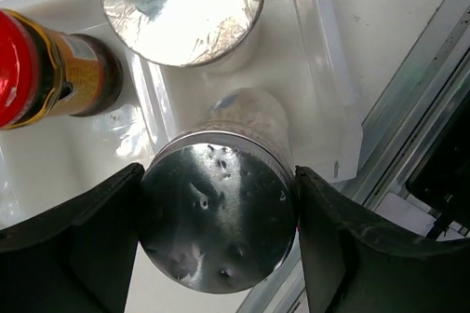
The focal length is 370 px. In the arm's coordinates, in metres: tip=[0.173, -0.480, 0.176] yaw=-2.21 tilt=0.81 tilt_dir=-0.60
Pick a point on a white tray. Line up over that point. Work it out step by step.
White tray: pixel (38, 165)
Spot straight below the gripper: (220, 172)
Offset right in the picture: about -0.143 m
Offset up in the picture: about -0.017 m
Picture right, in the arm's axes = (cos(yaw), sin(yaw)) = (cos(-2.21), sin(-2.21)) = (-0.597, -0.803)
Picture up, in the arm's axes = (-sin(yaw), cos(yaw)) = (0.803, -0.597)
Move = offset right * picture right + offset up * picture up = -0.143 * (-0.597, -0.803) + (-0.017) * (0.803, -0.597) = (0.072, 0.125) m
New position = tip + move = (0.173, -0.480) + (0.072, 0.125) = (0.245, -0.355) m
Length of the move = sqrt(0.072^2 + 0.125^2) = 0.144 m
Lined up already (within 0.02 m)? 0.144 >= 0.02, so no
